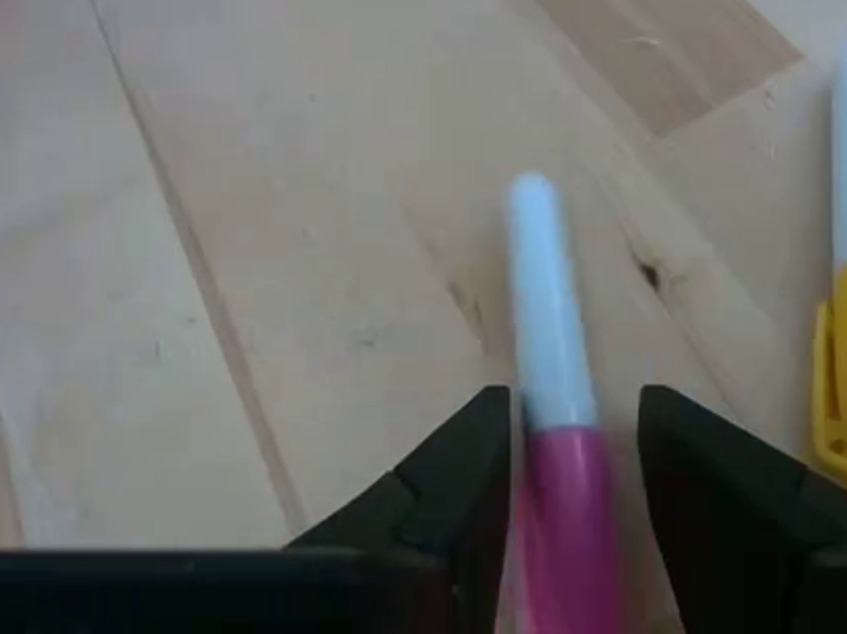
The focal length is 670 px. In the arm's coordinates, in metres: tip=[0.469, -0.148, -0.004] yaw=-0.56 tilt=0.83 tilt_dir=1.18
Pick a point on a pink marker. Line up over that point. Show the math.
Pink marker: at (567, 524)
Going straight down, the gripper lands at: (581, 420)
Error right in the image ~ -0.002 m
Error up in the image ~ -0.017 m
Image right, in the arm's axes = (cos(yaw), sin(yaw)) = (cos(-0.56), sin(-0.56)) = (0.847, -0.531)
Image up, in the arm's axes = (-sin(yaw), cos(yaw)) = (0.531, 0.847)
Move = error right * image right + error up * image up = -0.002 * (0.847, -0.531) + (-0.017) * (0.531, 0.847) = (-0.011, -0.013) m
New position = tip + move = (0.469, -0.148) + (-0.011, -0.013) = (0.458, -0.161) m
Length of the move = sqrt((-0.011)**2 + (-0.013)**2) = 0.017 m
Lined up before moving (within 0.02 m)? 0.017 < 0.02, so yes
